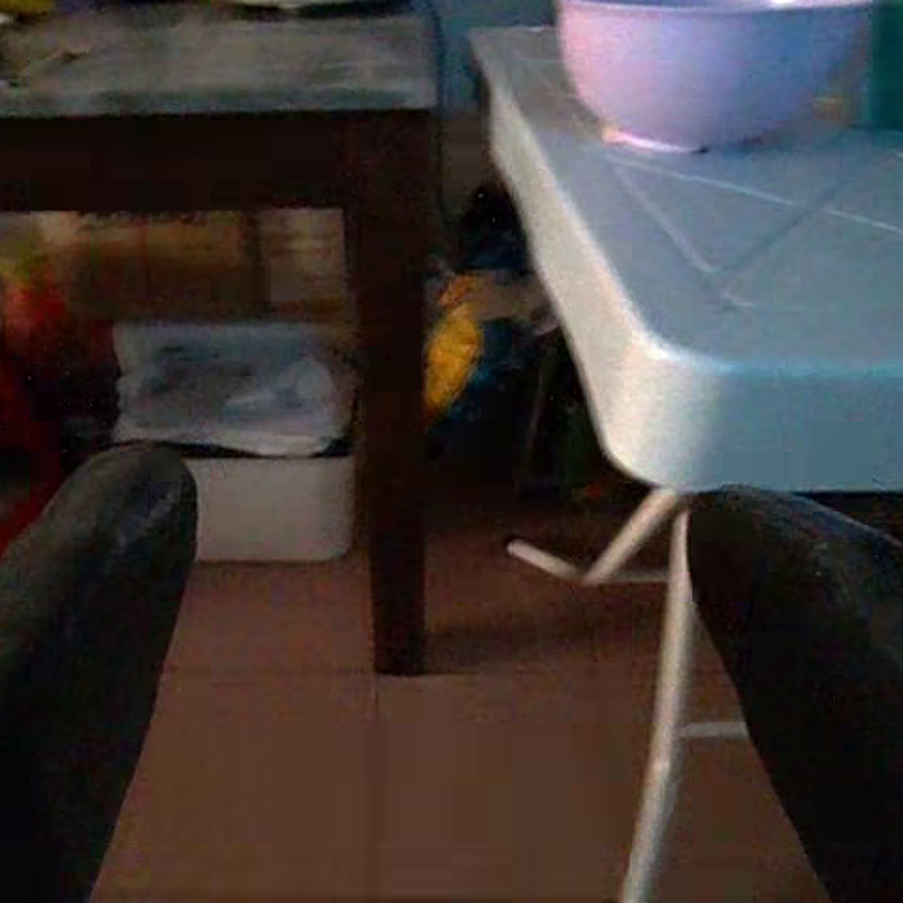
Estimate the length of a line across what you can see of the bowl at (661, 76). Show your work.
True span ≈ 11.4 cm
Edges: (569, 76), (828, 76)
Span in the image = 828 − 569 = 259 px
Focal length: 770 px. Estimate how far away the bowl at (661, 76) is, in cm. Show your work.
Depth = focal length × true span ÷ span in the image = 770 × 11.4 ÷ 259 = 33.9 cm
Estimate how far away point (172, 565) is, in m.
0.09
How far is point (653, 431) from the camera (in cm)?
21.6
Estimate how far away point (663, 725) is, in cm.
71.8
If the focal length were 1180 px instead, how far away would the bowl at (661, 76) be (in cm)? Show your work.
Depth = focal length × true span ÷ span in the image = 1180 × 11.4 ÷ 259 = 51.9 cm
